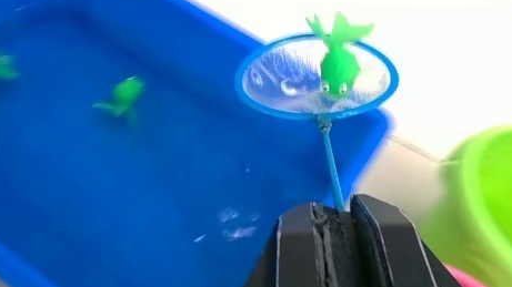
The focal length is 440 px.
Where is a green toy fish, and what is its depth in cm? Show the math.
Pixel: (128, 91)
Edge pixels: (113, 114), (128, 77)
Size in pixels = sqrt((128 - 113)^2 + (114 - 77)^2) = 40 px
True size: about 2.8 cm
Depth = focal length * true size / size in pixels = 440 * 2.8 / 40 = 30.8 cm
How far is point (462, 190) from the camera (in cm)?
23.6
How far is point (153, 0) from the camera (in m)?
0.287
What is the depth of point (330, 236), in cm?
7.6
